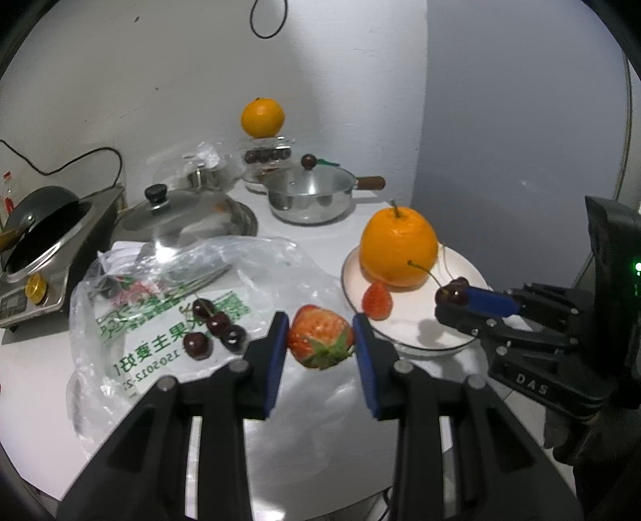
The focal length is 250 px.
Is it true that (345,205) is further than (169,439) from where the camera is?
Yes

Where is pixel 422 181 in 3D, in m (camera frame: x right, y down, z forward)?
(0.271, -0.203, 0.587)

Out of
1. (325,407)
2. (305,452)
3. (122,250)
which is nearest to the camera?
(305,452)

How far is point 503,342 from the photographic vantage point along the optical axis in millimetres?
108

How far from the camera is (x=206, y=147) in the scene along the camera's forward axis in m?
0.465

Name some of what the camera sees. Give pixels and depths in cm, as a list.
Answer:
- white table (360,461): 14.4 cm
- plastic bag (160,321): 24.9 cm
- strawberry (321,337): 10.5 cm

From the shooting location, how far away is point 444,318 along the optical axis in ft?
0.524

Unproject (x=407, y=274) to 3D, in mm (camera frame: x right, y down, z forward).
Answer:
(94, 17, 251)

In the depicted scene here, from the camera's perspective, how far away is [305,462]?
0.142 meters

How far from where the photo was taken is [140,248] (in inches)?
9.61

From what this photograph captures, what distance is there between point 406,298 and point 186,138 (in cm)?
62.6

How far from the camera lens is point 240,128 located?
0.564 m

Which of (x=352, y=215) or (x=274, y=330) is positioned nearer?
(x=274, y=330)

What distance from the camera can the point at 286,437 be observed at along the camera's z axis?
15.9cm

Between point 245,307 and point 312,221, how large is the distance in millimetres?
198

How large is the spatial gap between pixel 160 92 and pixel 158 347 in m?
0.594

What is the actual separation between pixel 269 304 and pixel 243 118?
403mm

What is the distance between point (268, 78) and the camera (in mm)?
506
